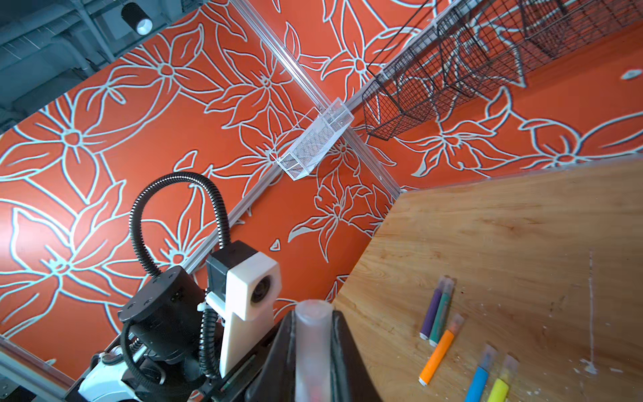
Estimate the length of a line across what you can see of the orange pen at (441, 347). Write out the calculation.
Actual size ≈ 13.4 cm
Edge pixels: (421, 383), (460, 315)
Apparent size = sqrt((460 - 421)^2 + (383 - 315)^2) = 78 px
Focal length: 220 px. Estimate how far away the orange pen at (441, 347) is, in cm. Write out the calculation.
Distance = focal length * actual size / apparent size = 220 * 13.4 / 78 = 37.8 cm
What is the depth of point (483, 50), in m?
0.451
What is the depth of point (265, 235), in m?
0.745
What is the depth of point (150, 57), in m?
0.665
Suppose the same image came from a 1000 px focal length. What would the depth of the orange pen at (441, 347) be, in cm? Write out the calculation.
Distance = focal length * actual size / apparent size = 1000 * 13.4 / 78 = 171.8 cm
